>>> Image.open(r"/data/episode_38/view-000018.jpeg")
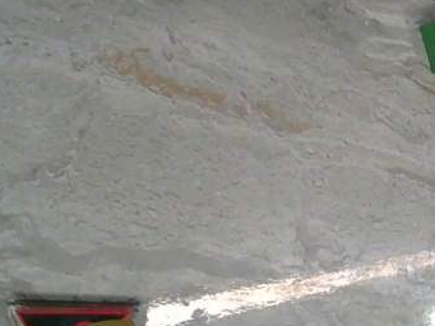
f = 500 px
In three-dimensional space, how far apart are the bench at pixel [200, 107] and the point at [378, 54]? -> 114 mm
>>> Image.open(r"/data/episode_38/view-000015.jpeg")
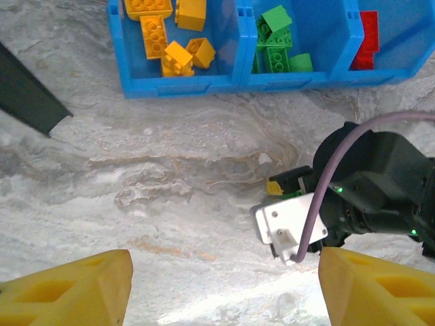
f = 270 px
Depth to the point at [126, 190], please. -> 365 mm
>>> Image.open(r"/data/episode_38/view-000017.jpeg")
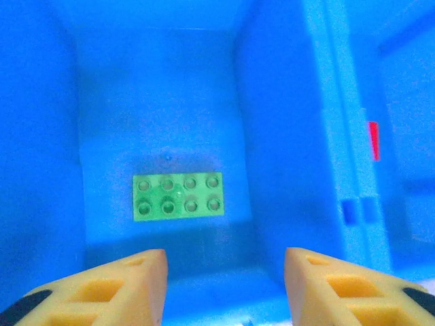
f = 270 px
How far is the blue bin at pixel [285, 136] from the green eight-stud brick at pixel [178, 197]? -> 84 mm
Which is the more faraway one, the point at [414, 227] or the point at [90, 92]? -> the point at [414, 227]
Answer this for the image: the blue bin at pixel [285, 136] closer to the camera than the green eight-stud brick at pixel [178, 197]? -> yes
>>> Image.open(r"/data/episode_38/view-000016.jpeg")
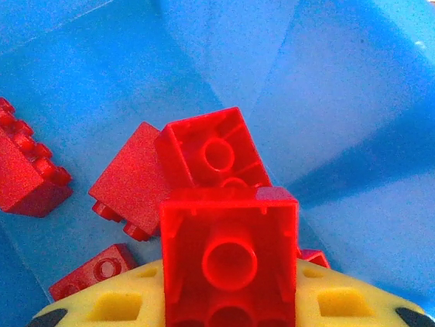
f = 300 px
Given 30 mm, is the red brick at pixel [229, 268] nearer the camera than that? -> no
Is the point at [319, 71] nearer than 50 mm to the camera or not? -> no
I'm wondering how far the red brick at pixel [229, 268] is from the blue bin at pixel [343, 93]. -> 55 mm
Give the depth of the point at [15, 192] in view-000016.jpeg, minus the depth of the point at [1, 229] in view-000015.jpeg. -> -202 mm
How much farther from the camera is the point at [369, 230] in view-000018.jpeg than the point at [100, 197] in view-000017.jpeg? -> 115 mm
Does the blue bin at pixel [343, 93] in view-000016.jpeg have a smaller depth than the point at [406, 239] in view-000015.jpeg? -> yes
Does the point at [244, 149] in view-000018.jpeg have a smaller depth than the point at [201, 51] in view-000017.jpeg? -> no
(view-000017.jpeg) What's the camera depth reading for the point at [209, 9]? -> 206 mm
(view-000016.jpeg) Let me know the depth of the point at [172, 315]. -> 65 mm
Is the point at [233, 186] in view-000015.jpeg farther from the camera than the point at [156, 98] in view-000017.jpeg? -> yes
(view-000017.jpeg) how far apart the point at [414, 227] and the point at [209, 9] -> 261 mm
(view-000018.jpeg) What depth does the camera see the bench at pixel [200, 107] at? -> 291 mm
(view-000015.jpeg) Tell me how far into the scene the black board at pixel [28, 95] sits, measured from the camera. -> 259 mm
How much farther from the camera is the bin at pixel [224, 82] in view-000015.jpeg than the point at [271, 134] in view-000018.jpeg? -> 59 mm
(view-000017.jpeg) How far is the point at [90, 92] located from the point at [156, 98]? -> 49 mm
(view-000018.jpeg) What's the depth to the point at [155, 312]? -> 299 mm
